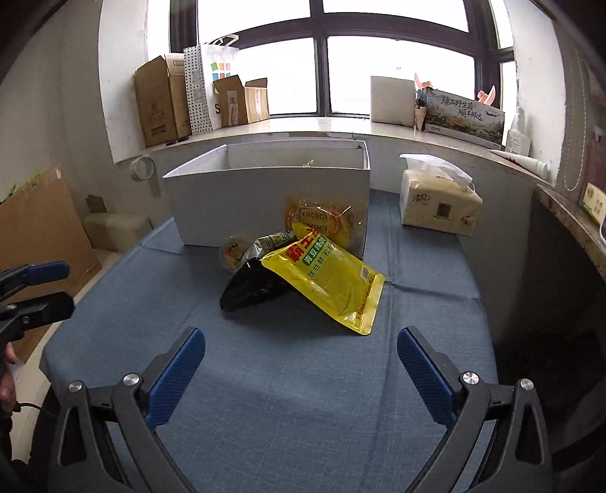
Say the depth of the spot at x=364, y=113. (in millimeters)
About 849 mm.
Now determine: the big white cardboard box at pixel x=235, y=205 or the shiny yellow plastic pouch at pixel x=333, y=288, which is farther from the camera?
The big white cardboard box.
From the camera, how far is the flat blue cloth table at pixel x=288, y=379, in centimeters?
About 18.1 cm.
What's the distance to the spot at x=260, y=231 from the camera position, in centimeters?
About 30.7 cm.
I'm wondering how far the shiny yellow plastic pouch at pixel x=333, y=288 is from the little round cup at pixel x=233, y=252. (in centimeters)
About 13.6 cm.
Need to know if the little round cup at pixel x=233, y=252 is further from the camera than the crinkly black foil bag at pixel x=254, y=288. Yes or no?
Yes.
